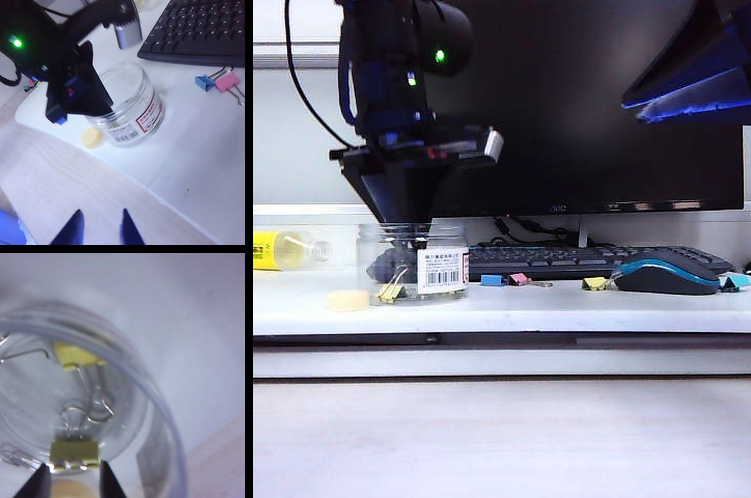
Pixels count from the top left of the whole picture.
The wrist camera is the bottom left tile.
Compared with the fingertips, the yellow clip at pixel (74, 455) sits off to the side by 5 millimetres left.
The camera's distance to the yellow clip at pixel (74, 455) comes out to 141 millimetres.
